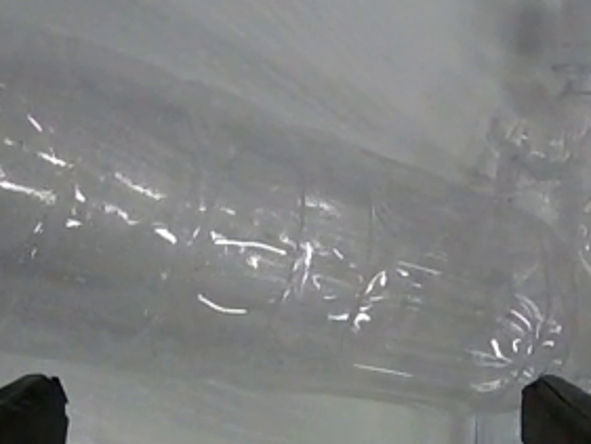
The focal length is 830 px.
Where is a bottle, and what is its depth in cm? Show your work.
Location: (41, 196)
Opposite edges: (75, 357), (126, 60)
Apparent size = sqrt((126 - 75)^2 + (357 - 60)^2) = 301 px
Physical size: about 7.5 cm
Depth = focal length * physical size / apparent size = 830 * 7.5 / 301 = 20.7 cm
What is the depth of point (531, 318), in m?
0.286
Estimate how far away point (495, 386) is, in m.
0.291
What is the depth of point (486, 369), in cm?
29.7
